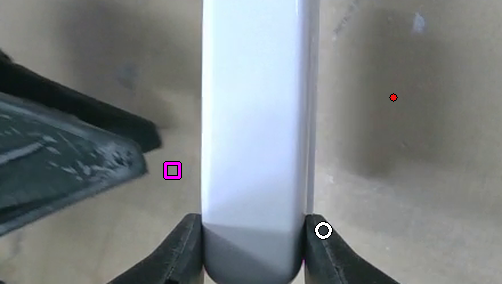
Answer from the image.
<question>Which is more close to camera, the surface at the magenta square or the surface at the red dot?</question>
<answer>the surface at the red dot</answer>
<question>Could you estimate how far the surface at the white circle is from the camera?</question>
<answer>12.5 cm</answer>
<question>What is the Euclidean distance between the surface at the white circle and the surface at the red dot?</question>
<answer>8.8 cm</answer>
